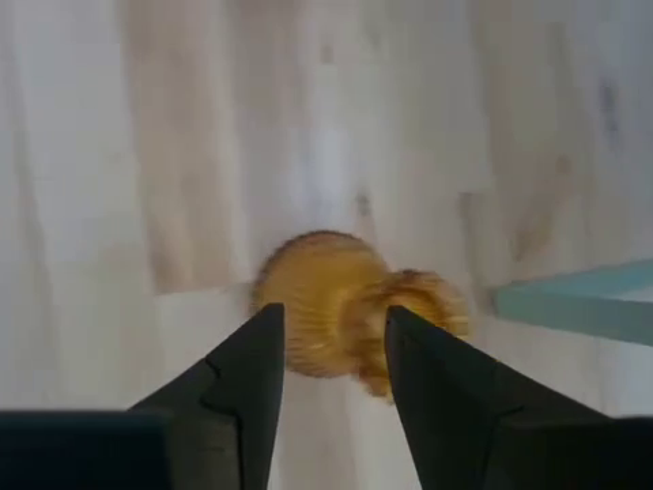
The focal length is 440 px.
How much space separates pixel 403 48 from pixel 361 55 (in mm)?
23

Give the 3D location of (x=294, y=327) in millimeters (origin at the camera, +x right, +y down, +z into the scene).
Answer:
(-12, 30, 163)

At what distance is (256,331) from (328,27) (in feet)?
0.59

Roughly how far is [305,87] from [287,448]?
171mm

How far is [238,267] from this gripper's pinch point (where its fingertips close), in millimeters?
101

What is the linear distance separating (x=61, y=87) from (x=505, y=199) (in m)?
0.22

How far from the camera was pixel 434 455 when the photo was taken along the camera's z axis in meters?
0.08

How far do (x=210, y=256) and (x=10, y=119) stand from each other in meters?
0.10

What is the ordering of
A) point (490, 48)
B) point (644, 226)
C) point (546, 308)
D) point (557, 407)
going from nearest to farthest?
point (557, 407)
point (546, 308)
point (490, 48)
point (644, 226)

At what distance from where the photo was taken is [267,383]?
7.7cm

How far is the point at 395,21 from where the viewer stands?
22.6 centimetres

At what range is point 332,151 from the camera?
0.21 metres

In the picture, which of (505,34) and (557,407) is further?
(505,34)

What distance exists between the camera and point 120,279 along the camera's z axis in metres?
0.19

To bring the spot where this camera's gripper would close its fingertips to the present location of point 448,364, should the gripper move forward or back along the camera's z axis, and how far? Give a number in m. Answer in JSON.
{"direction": "back", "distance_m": 0.036}

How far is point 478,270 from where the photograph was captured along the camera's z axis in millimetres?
234

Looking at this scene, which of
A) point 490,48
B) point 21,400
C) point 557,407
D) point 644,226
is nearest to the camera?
point 557,407

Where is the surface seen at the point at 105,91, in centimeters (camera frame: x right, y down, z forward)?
(-9.7, -6.7, 18.7)

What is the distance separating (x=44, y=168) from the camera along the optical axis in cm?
17.9

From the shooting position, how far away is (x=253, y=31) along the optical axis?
206 mm

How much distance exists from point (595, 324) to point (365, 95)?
0.14m

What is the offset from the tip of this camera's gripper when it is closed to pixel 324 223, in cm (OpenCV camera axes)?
(-0.4, -2.9, 10.3)

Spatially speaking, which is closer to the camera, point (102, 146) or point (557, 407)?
point (557, 407)

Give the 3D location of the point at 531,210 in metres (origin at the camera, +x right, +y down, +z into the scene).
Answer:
(0.109, -0.019, 0.244)

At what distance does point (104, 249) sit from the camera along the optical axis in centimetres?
18.5

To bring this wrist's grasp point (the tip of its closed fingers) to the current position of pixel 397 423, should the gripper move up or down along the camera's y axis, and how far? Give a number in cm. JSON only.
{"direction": "down", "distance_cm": 6.9}
